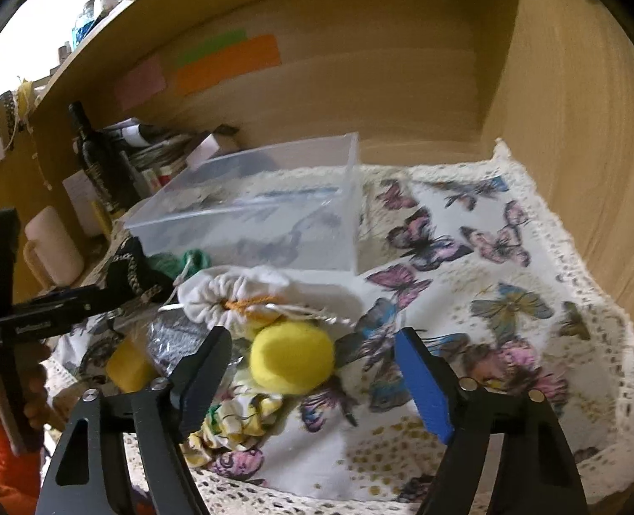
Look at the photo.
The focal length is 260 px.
Taking depth into account, what's the distance between the spot at [196, 437] and the point @ [239, 293] (m)? Roughly is fine. -> 0.09 m
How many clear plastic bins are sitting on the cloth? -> There is one clear plastic bin.
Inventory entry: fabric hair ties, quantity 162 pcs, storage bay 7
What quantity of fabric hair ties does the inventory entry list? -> The entry lists 162 pcs of fabric hair ties.
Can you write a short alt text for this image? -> Black gripper jaws reach toward a yellow ball and small fabric items on a lace-edged butterfly cloth.
Tell me the distance between the camera and the yellow foam ball @ [291, 359]. (in m) Roughly is fine. -> 0.13 m
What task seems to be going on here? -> Picking up or sorting small items
